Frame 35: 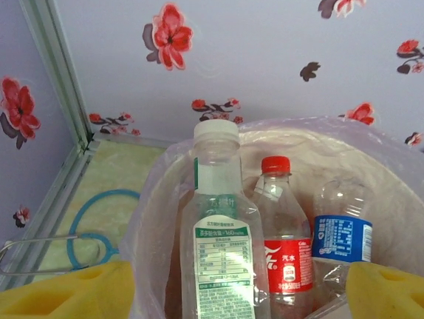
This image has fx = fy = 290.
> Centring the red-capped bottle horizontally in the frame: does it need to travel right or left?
left
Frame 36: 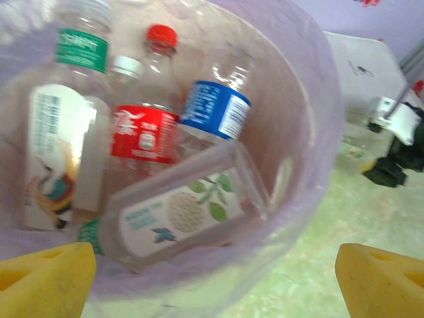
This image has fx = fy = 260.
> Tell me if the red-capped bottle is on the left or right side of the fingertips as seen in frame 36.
left
